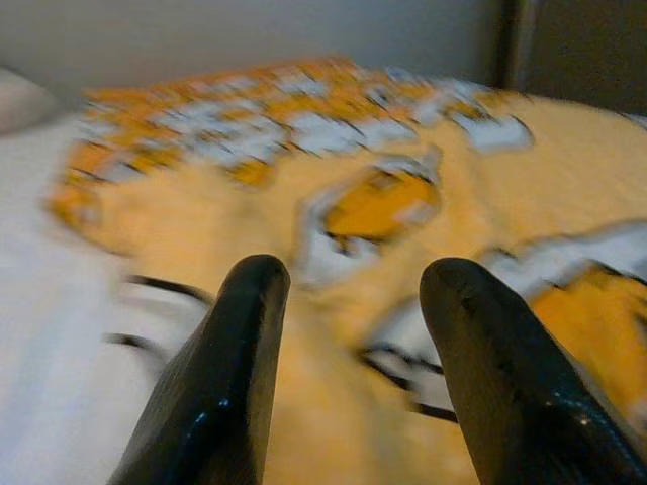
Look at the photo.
Operator: From where this photo was taken, how far away is the spot at pixel (324, 120)?
Robot: Approximately 71.2 cm.
Operator: Give me the direct distance from the spot at pixel (603, 316) to the spot at pixel (353, 291).
Robot: Approximately 17.1 cm.
Operator: The spot at pixel (603, 316) vs the spot at pixel (384, 413), which is nearer the lens?
Robot: The spot at pixel (384, 413).
Operator: is the spot at pixel (353, 291) closer than 10 cm to the camera
Return a boolean.
Robot: False
Operator: Tell me how far into the scene the spot at pixel (565, 202) sits, measured from the camera.
Robot: Approximately 38.8 cm.
